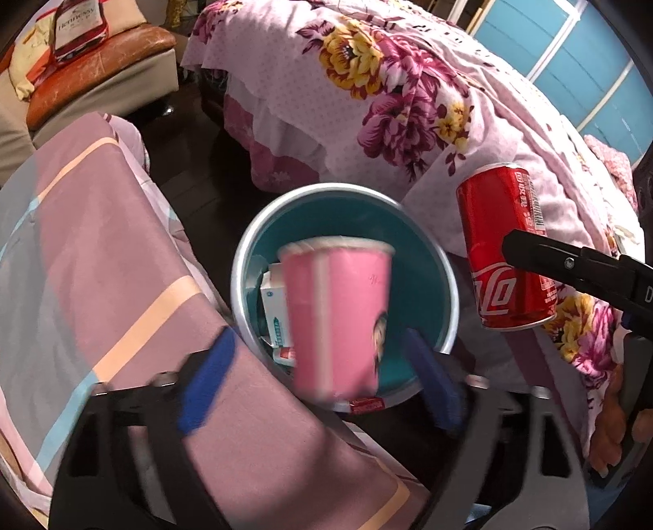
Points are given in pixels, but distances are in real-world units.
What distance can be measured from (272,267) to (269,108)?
27.1cm

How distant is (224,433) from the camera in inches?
4.53

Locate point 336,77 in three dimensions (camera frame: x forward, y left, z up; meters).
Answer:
(0.267, -0.022, 0.252)

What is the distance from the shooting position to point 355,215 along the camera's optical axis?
0.302m

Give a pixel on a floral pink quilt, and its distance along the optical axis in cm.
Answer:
(408, 90), 21.9 cm

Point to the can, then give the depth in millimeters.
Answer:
(491,228), 111 millimeters

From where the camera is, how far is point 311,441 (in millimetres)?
125

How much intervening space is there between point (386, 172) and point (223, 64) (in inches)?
16.50

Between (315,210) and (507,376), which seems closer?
(315,210)

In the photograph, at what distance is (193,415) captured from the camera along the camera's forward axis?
68 millimetres

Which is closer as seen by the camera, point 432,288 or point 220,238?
point 432,288

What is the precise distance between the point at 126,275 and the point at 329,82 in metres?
0.329

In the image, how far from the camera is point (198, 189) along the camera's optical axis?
0.760m

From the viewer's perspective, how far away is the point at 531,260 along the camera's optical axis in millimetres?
91

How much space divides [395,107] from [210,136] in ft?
2.934

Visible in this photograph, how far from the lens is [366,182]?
32.6 cm

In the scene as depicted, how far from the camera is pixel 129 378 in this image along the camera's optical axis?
0.365 ft

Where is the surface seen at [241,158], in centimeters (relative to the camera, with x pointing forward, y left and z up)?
(83.5, 28.6, 39.4)

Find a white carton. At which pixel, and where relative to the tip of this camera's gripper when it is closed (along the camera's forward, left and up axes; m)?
[276, 310], offset (0.207, 0.059, -0.027)

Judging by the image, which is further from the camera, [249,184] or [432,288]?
[249,184]

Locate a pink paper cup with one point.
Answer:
(337, 318)

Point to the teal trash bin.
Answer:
(416,228)

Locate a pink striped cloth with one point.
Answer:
(94, 261)
